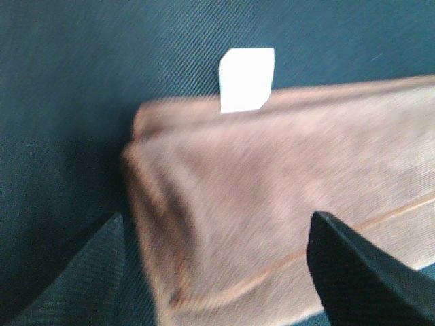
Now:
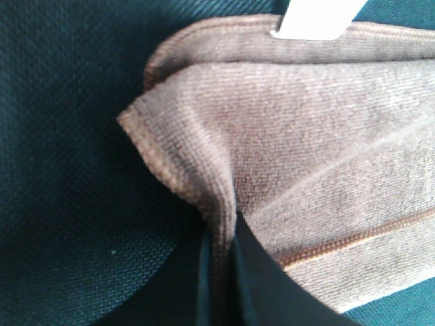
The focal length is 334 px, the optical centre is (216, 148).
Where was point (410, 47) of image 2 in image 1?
[333, 95]
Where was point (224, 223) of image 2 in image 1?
moved
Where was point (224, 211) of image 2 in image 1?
moved
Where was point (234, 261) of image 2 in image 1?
on the gripper
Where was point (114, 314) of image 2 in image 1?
on the gripper
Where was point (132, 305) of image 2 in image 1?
on the gripper
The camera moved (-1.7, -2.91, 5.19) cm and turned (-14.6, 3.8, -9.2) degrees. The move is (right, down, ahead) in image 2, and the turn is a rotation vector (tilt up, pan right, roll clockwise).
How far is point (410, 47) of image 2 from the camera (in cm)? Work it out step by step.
In image 1: (333, 95)
Lens distortion: small
Without the rotation = (333, 95) rotated by (14.6, -3.8, 9.2) degrees = (330, 24)
Parallax in x = 330 - 410 = -80 px
Pixels from centre = 330 - 216 = 114 px
Depth = (focal length * move right - pixels from centre * move ahead) / parallax = (334 * (-1.7) - 114 * 5.19) / (-80) = (-567.8 - 591.66) / (-80) = -1159.46 / (-80) = 14.5 cm
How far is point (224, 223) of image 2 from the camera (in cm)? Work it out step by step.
In image 1: it moved, so can't triangulate
Depth by eye ~ 10.0 cm
